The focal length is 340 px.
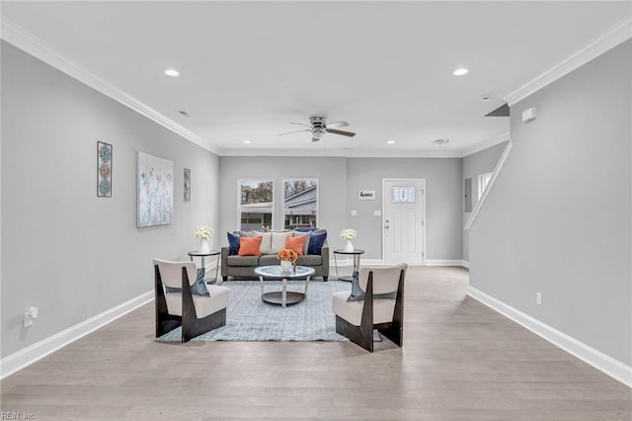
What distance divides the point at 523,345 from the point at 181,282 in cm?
336

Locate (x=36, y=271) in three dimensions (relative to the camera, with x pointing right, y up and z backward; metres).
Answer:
(-2.37, -0.51, -2.88)

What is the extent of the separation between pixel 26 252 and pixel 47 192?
548mm

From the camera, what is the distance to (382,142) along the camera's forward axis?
7.06 m

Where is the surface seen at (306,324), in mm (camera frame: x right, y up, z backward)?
(-104, -1266, -3781)

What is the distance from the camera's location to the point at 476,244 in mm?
5023

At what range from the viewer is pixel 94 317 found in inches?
142

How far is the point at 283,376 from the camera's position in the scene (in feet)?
8.64

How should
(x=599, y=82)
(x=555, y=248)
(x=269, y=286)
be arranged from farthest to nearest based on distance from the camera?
(x=269, y=286) > (x=555, y=248) > (x=599, y=82)

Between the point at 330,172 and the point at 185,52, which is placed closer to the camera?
the point at 185,52

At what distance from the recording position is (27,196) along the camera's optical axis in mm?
2791

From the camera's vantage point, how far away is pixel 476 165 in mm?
7359

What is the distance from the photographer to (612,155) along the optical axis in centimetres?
271

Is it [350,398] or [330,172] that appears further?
[330,172]

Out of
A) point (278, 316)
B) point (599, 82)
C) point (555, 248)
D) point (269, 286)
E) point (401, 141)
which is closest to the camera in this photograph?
point (599, 82)

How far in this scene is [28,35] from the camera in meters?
2.67

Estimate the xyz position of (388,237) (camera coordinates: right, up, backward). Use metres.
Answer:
(1.72, -0.64, -8.05)

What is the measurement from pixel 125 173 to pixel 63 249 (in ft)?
4.24

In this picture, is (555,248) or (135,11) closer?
(135,11)

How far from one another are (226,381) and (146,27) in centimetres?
273

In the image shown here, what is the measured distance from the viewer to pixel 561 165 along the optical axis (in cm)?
328

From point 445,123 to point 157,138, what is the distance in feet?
14.6

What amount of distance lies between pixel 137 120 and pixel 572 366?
5377 mm
